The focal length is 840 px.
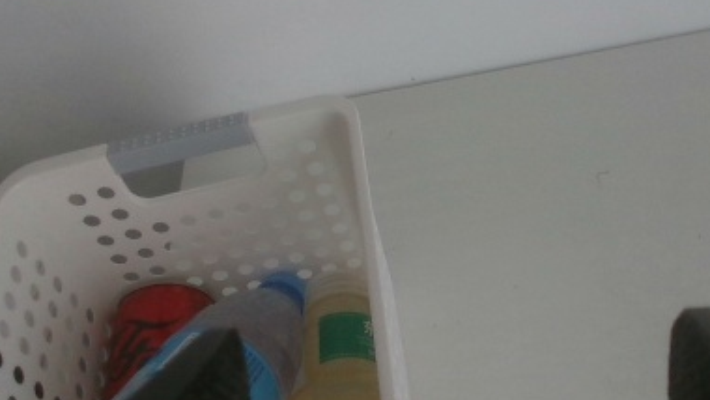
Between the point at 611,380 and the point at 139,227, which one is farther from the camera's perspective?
the point at 139,227

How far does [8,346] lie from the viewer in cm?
41.1

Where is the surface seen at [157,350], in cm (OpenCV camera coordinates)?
(-9.4, 7.2, 42.4)

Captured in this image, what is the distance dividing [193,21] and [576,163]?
273 millimetres

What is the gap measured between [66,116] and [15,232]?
228 millimetres

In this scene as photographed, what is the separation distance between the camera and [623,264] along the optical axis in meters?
0.48

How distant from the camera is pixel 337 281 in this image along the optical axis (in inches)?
19.02

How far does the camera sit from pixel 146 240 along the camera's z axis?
19.05 inches

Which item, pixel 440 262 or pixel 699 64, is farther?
pixel 699 64

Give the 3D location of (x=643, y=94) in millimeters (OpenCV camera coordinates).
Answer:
(197, -72, 561)

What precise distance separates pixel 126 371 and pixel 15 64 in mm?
256

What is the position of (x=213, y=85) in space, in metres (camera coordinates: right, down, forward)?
(-0.101, -0.084, 0.626)

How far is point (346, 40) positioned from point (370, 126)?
2.57 inches

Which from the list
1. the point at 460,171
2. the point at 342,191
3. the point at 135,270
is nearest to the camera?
the point at 342,191

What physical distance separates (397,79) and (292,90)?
0.255 ft

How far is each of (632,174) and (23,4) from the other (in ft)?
1.33

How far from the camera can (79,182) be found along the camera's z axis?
0.45 m

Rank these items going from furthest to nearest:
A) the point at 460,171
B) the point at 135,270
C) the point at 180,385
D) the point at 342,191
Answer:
1. the point at 460,171
2. the point at 135,270
3. the point at 342,191
4. the point at 180,385

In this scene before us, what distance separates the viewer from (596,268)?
1.574 ft

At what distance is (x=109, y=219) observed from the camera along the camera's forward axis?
0.47 metres

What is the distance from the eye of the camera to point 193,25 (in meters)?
0.58

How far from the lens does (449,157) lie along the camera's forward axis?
1.876ft
